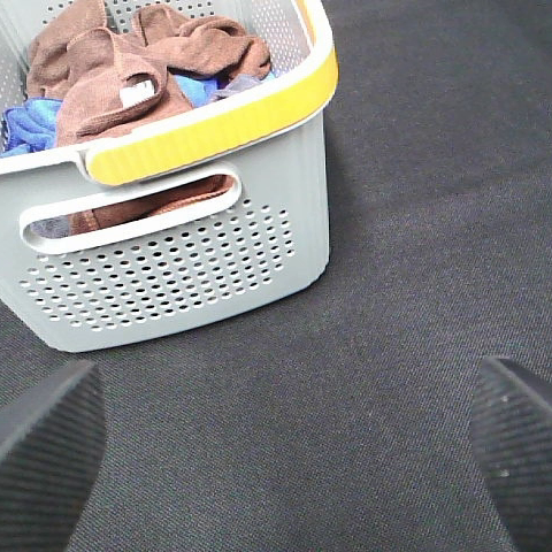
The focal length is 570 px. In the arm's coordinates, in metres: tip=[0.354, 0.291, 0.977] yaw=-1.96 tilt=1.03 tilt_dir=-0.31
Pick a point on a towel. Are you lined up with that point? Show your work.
Towel: at (105, 97)
Where the gripper would land if lowered straight down: below the picture
Gap right in the picture ≈ -0.167 m
Gap up in the picture ≈ 0.339 m
Picture right, in the arm's axes = (cos(yaw), sin(yaw)) = (cos(-1.96), sin(-1.96)) = (-0.379, -0.925)
Picture up, in the arm's axes = (-sin(yaw), cos(yaw)) = (0.925, -0.379)
Move = gap right * picture right + gap up * picture up = -0.167 * (-0.379, -0.925) + 0.339 * (0.925, -0.379) = (0.377, 0.026) m
New position = tip + move = (0.354, 0.291) + (0.377, 0.026) = (0.731, 0.317) m
Length of the move = sqrt(0.377^2 + 0.026^2) = 0.378 m
Lined up (within 0.02 m)? 0.378 >= 0.02, so no
